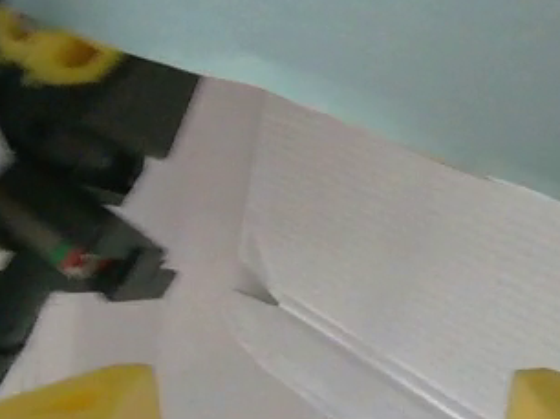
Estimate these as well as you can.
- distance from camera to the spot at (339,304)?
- 0.297 m.
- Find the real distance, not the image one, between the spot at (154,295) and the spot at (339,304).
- 0.094 m.
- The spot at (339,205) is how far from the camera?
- 0.288 m.
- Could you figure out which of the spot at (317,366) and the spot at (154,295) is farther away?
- The spot at (317,366).
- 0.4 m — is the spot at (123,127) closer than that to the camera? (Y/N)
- Y.
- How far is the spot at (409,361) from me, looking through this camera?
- 0.276 m.
